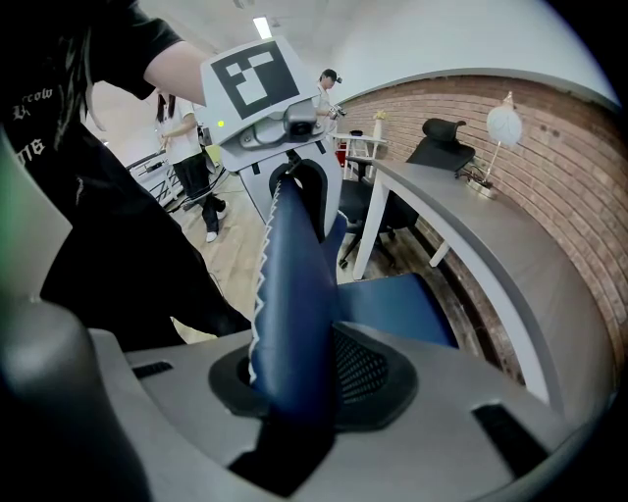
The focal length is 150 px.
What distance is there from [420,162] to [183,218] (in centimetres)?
270.7

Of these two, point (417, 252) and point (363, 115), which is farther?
point (363, 115)

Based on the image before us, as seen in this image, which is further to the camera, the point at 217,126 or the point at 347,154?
the point at 347,154

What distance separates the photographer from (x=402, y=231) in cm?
134.4

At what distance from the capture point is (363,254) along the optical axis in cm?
81.2

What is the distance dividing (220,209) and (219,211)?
2.7 centimetres

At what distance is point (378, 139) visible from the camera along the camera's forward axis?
1.448 meters

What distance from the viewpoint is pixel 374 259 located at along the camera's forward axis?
108.7 centimetres

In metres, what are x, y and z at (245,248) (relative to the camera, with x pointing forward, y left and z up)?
(1.216, 0.589, 0.000)

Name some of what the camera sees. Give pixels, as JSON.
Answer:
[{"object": "desk", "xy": [491, 255]}, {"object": "seat", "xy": [392, 304]}, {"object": "backrest", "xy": [295, 283]}]

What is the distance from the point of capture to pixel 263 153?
0.124 metres

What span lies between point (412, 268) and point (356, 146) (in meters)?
1.528

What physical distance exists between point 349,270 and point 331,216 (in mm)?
925

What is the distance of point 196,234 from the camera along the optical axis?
4.513 ft

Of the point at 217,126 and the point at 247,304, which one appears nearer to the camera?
the point at 217,126

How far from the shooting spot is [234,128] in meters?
0.093

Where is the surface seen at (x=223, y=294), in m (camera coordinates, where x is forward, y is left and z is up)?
(0.894, 0.618, -0.317)

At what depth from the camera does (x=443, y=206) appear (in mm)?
240
